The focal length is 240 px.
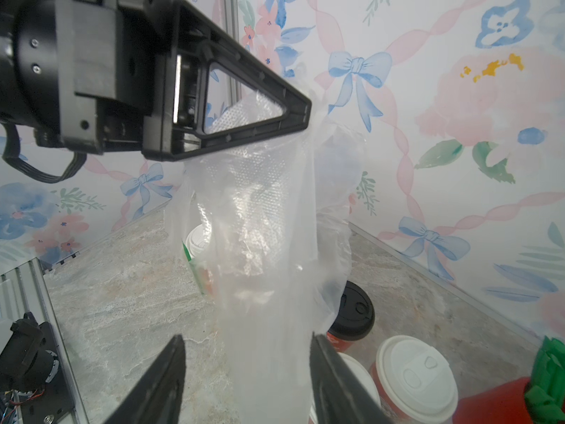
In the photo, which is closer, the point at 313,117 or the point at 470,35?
the point at 313,117

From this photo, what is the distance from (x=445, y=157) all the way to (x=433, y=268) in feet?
0.901

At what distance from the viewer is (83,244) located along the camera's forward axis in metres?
0.654

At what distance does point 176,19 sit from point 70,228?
0.760 meters

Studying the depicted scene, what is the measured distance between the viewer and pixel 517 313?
1.907ft

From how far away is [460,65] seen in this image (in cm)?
45.7

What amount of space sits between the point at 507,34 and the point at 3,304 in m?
1.099

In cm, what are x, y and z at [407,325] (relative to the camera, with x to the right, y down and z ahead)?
(26.6, 23.1, 55.4)

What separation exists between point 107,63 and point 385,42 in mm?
572

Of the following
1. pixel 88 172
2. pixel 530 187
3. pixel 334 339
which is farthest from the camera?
pixel 88 172

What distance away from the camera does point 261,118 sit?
5.37 inches

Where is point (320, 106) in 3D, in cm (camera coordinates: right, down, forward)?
(2.2, -6.2, 15.5)

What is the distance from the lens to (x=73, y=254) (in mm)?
604

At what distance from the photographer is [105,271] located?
0.564 metres

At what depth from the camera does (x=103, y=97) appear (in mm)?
79

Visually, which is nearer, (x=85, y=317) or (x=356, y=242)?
(x=85, y=317)

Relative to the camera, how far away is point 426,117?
523 millimetres
